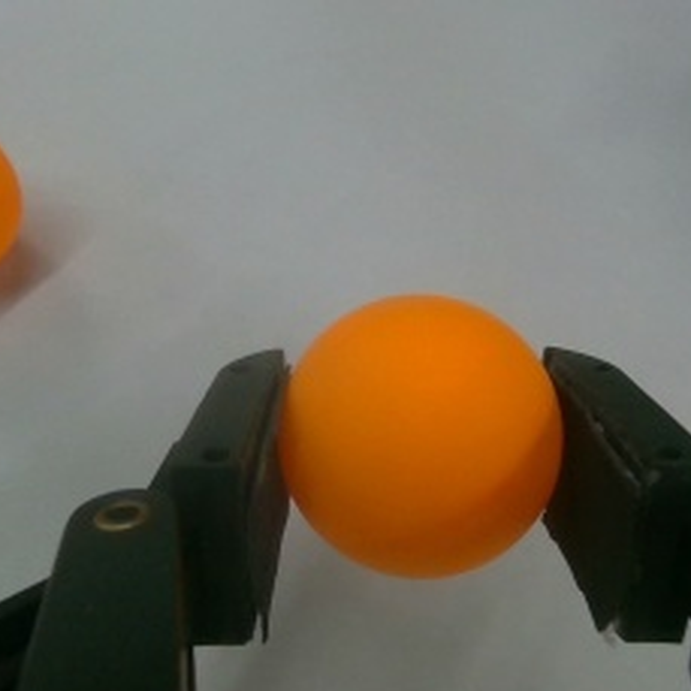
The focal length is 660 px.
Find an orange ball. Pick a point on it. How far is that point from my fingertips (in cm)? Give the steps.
Where the fingertips would meet: pixel (406, 405), depth ≈ 11.4 cm
Orange ball: pixel (423, 420), depth ≈ 6.8 cm
Forward = object depth - fingertip depth = 6.8 - 11.4 = -4.6 cm
Right of the fingertips ≈ -0.2 cm
Down from the fingertips ≈ -0.1 cm
Distance = √(forward² + right² + down²) = √((-4.6)² + (-0.2)² + (-0.1)²) = 4.6 cm
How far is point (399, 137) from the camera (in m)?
0.222
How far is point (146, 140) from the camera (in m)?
0.198
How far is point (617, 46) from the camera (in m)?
0.284
